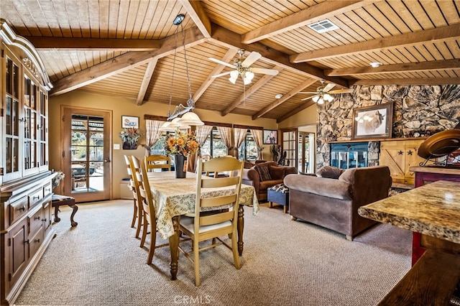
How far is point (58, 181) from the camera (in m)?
3.768
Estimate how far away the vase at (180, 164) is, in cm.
307.4
